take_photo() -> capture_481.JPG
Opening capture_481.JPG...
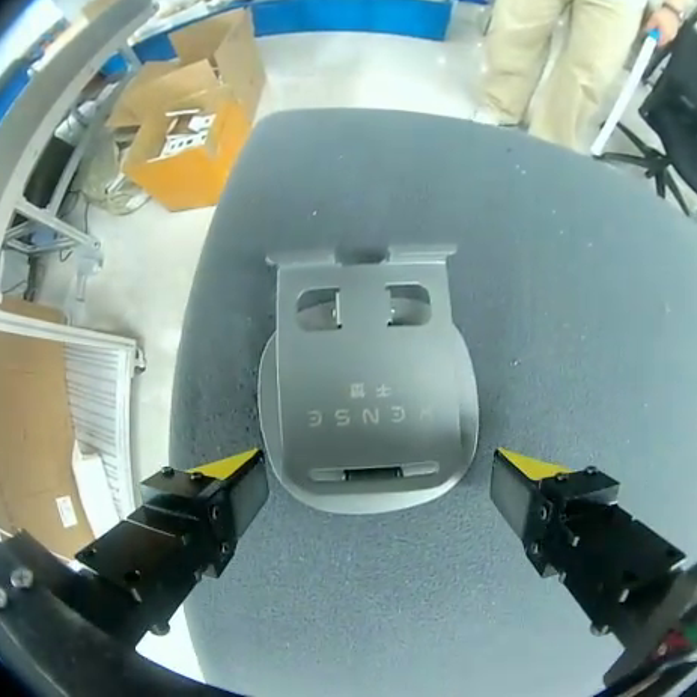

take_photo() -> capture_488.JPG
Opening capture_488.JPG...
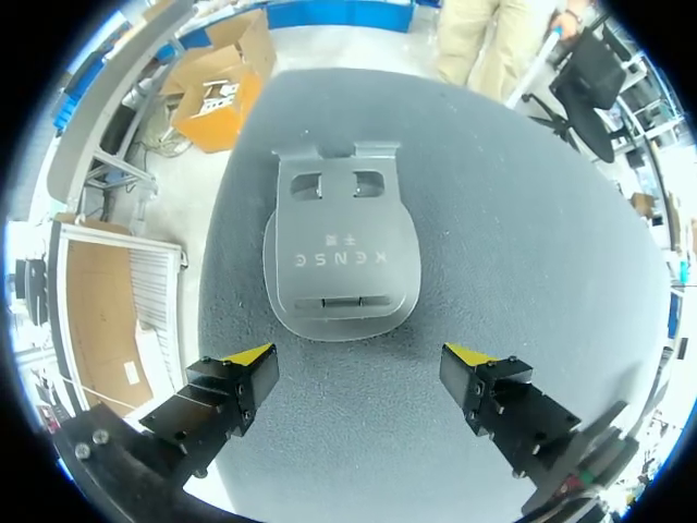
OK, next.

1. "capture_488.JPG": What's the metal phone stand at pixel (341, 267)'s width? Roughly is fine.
Approx. 0.09 metres
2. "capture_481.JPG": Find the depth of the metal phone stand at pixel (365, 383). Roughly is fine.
Approx. 0.10 metres
